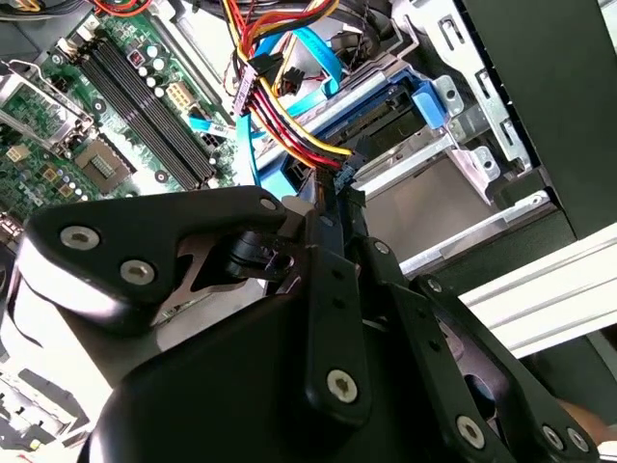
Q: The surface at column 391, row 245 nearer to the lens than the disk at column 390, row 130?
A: no
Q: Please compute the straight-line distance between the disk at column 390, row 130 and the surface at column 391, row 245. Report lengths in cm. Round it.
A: 10
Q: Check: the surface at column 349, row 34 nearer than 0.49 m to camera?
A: yes
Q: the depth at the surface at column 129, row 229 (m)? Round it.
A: 0.08
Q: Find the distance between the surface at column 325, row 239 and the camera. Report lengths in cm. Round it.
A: 11
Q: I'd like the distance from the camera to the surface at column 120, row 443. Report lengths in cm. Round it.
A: 5
